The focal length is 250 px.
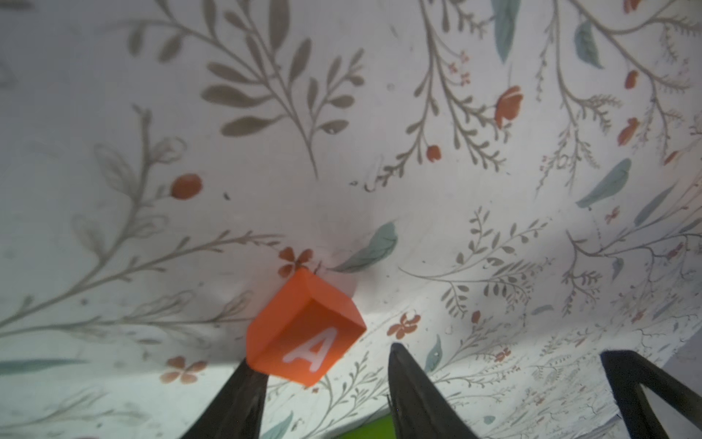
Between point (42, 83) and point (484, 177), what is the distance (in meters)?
0.130

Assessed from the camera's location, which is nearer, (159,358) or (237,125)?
(237,125)

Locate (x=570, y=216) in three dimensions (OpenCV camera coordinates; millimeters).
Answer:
(126, -1, 130)

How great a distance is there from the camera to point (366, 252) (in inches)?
3.76

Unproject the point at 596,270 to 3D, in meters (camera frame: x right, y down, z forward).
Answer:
(0.180, 0.034, 0.167)

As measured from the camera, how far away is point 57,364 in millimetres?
75

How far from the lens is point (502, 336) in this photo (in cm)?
16.3

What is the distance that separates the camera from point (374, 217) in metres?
0.090

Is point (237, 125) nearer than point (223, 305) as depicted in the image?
Yes

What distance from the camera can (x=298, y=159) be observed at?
0.237 ft

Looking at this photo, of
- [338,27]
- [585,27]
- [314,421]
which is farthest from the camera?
[314,421]

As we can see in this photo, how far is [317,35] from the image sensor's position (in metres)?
0.061

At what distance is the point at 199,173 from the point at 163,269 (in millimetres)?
31

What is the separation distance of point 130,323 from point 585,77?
180 mm

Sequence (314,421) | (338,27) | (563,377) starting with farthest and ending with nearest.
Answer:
(563,377), (314,421), (338,27)

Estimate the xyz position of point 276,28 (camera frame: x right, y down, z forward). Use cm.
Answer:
(-1.3, -4.2, 5.8)

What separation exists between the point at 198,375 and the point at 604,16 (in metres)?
0.191

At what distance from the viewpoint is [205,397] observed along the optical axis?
10.1 centimetres

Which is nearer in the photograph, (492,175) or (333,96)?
(333,96)

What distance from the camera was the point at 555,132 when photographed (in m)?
0.101

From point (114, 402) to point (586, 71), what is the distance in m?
0.208

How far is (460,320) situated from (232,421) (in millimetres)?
123

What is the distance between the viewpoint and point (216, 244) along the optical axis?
0.075 meters
